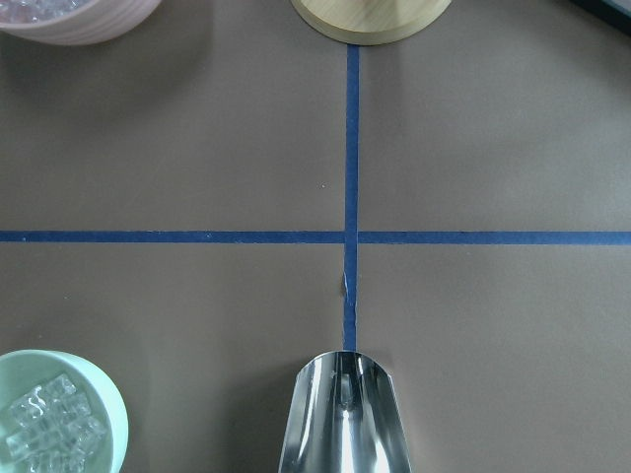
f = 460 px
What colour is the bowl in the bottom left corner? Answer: It's a pale mint green.
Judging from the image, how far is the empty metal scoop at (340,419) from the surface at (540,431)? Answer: ~15.1 cm
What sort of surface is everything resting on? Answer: A flat grey-brown surface marked with blue lines
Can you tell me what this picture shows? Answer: A shiny metal scoop points up from the bottom edge, with a bowl of clear cubes to its left, a pink container and a round wooden object at the top edge, and crossing blue lines in between.
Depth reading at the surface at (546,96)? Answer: ~35.5 cm
